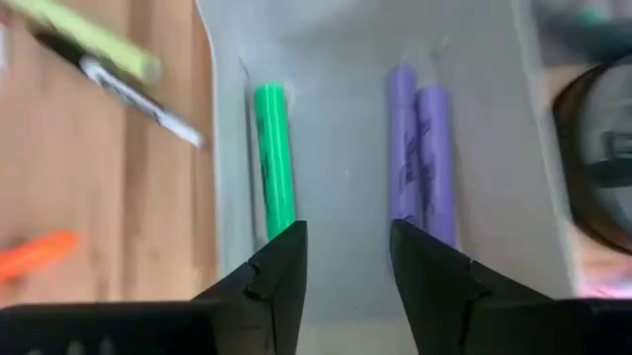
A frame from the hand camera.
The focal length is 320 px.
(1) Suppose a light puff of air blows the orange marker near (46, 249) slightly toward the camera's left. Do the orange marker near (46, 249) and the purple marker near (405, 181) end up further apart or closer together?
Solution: Further apart
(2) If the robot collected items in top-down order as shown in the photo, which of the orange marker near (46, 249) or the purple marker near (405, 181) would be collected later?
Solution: The orange marker
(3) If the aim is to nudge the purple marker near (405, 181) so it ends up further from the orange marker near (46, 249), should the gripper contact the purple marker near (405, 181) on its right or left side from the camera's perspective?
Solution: Left
